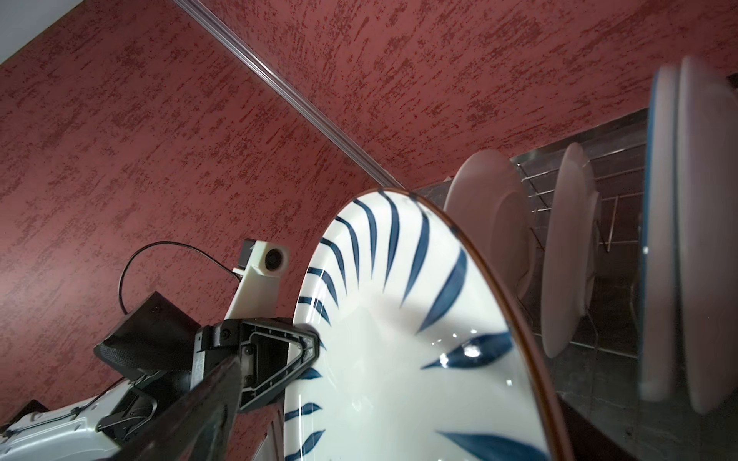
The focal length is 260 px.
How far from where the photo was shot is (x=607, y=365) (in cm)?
24.8

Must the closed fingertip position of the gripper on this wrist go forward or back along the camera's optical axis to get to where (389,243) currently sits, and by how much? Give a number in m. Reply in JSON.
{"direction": "forward", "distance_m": 0.042}

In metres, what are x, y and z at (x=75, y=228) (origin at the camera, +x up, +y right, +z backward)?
(-0.009, -0.661, -0.590)

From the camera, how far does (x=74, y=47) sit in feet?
1.996

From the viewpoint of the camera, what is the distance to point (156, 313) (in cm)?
25.6

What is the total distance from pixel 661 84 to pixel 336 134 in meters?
0.782

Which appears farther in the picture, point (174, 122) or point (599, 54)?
point (174, 122)

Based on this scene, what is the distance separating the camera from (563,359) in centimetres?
27.9

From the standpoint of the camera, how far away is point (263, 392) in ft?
0.646

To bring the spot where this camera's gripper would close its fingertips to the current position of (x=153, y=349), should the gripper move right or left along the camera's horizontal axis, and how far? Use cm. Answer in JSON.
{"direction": "left", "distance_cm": 20.2}

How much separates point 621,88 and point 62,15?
1129 mm

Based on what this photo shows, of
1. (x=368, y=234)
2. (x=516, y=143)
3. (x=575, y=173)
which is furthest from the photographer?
(x=516, y=143)

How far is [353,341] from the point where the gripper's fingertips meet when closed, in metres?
0.074

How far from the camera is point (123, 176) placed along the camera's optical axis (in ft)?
2.072

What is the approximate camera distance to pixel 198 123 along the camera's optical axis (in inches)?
27.76

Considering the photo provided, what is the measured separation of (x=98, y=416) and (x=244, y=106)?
70.3 centimetres

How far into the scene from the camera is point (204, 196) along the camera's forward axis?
70.1cm

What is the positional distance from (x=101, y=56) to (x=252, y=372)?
0.847 meters

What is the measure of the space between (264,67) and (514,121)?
68.7 cm

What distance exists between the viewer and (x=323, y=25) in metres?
0.541

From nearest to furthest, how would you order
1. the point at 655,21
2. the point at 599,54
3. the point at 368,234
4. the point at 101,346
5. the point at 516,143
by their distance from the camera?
1. the point at 368,234
2. the point at 101,346
3. the point at 655,21
4. the point at 599,54
5. the point at 516,143

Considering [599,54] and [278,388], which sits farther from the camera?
[599,54]

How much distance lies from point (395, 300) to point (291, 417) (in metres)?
0.137

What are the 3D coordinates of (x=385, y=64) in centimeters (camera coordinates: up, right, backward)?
(31.1, 4.4, -53.9)

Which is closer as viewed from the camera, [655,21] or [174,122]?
[655,21]

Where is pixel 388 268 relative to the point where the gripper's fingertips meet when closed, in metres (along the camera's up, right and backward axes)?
(0.028, 0.014, -0.045)

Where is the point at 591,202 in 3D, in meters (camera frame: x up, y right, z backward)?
(0.016, 0.176, -0.201)
